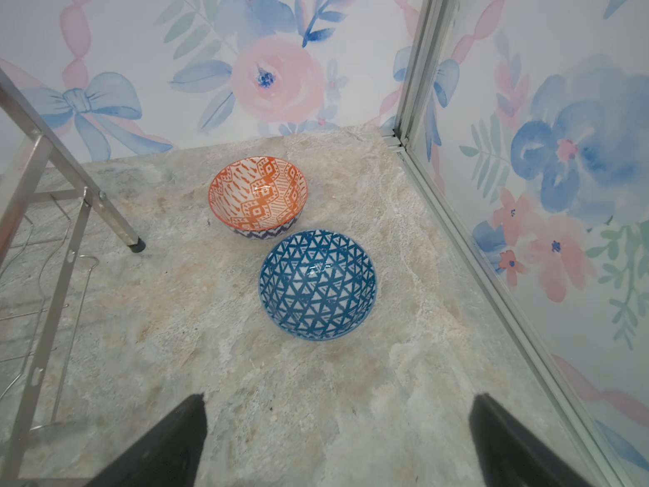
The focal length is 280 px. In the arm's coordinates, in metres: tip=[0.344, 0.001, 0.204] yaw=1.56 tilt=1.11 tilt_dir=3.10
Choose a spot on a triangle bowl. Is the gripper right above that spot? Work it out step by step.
Triangle bowl: at (318, 284)
Going straight down, the gripper lands at: (322, 451)
Error right in the image ≈ -0.010 m
Error up in the image ≈ 0.150 m
Image right, in the arm's axes = (cos(yaw), sin(yaw)) = (cos(1.56), sin(1.56)) = (0.011, 1.000)
Image up, in the arm's axes = (-sin(yaw), cos(yaw)) = (-1.000, 0.011)
Move = error right × image right + error up × image up = -0.010 × (0.011, 1.000) + 0.150 × (-1.000, 0.011) = (-0.150, -0.008) m
Goal = tip + move = (0.344, 0.001) + (-0.150, -0.008) = (0.194, -0.007) m
Length of the move = √((-0.150)² + (-0.008)²) = 0.150 m
Lined up (within 0.02 m)? 0.150 ≥ 0.02, so no
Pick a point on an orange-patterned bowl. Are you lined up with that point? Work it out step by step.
Orange-patterned bowl: at (258, 193)
Going straight down, the gripper lands at: (322, 451)
Error right in the image ≈ -0.097 m
Error up in the image ≈ 0.277 m
Image right, in the arm's axes = (cos(yaw), sin(yaw)) = (cos(1.56), sin(1.56)) = (0.011, 1.000)
Image up, in the arm's axes = (-sin(yaw), cos(yaw)) = (-1.000, 0.011)
Move = error right × image right + error up × image up = -0.097 × (0.011, 1.000) + 0.277 × (-1.000, 0.011) = (-0.278, -0.094) m
Goal = tip + move = (0.344, 0.001) + (-0.278, -0.094) = (0.066, -0.093) m
Length of the move = √((-0.278)² + (-0.094)²) = 0.293 m
Lined up (within 0.02 m)? 0.293 ≥ 0.02, so no
